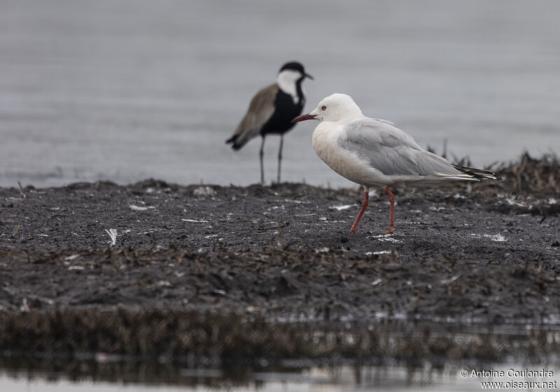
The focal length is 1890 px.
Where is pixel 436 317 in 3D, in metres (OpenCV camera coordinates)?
(1.12, 0.87, 13.47)

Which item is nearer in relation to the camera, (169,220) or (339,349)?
(339,349)

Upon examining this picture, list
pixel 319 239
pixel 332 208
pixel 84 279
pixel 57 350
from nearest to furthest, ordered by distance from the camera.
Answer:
pixel 57 350
pixel 84 279
pixel 319 239
pixel 332 208

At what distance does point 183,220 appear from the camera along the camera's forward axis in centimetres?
1919

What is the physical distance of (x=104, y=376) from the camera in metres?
10.7

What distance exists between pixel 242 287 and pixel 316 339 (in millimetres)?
1845

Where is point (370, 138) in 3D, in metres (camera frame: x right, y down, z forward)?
(0.88, -0.56, 18.37)

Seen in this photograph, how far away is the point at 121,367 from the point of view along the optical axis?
11000mm

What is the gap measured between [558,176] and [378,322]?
12882 millimetres

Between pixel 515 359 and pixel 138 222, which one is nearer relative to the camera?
pixel 515 359

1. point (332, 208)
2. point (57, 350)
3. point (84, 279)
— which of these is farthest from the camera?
point (332, 208)

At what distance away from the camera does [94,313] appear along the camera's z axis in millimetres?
12023

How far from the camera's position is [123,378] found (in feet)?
34.8

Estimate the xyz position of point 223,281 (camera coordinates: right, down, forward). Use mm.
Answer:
(-412, 627, 13805)

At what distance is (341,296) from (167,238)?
3838 millimetres

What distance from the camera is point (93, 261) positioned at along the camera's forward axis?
47.9 feet

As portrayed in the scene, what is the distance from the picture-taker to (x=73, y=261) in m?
14.5

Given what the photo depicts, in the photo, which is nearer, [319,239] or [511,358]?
[511,358]

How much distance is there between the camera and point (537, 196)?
23672 millimetres

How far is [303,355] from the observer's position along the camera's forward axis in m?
11.4

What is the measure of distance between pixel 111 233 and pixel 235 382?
7.11 m

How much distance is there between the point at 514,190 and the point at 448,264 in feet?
30.8

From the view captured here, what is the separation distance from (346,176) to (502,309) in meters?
5.27
